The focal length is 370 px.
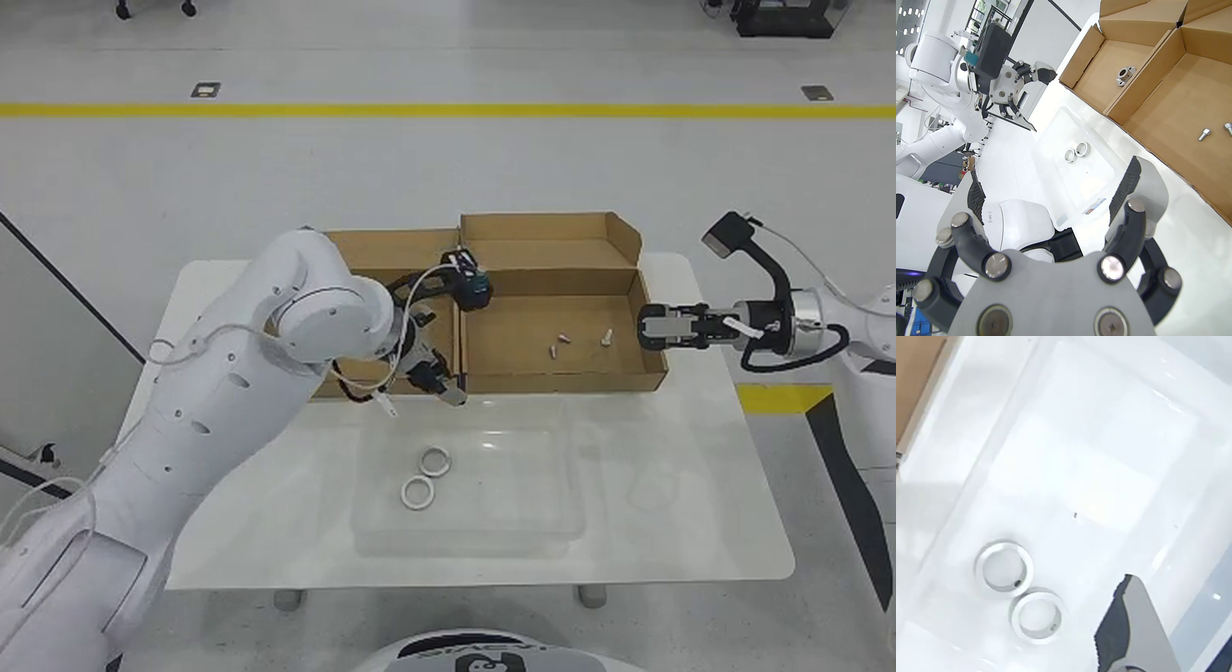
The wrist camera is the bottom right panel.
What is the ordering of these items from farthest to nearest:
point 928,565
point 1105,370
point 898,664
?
point 1105,370
point 928,565
point 898,664

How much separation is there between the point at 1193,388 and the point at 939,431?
0.679 feet

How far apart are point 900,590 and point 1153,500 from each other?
229mm

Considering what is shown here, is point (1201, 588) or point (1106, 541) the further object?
point (1201, 588)

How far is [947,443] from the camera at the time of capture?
0.295 m

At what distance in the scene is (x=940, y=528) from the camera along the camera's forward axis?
0.978 feet

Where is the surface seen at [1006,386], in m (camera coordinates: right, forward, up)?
(-0.045, 0.306, 0.094)

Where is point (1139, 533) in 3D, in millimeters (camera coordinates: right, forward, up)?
(62, 352, -26)

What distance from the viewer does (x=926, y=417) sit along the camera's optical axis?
0.946 feet

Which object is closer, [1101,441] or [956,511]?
[956,511]

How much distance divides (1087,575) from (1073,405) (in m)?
0.142

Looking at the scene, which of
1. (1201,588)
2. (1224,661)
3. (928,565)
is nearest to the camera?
(928,565)

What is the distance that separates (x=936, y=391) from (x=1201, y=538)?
0.259 metres

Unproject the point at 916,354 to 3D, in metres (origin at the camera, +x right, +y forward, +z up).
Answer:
(-0.111, 0.281, 0.119)

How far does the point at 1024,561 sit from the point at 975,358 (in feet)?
0.548

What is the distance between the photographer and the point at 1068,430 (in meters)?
0.323

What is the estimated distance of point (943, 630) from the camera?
0.993 feet

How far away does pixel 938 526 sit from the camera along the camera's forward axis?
29.8 centimetres

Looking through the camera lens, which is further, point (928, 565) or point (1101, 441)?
point (1101, 441)

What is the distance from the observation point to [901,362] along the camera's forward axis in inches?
10.96

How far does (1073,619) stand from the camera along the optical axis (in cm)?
34.0

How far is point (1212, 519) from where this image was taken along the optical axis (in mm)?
371
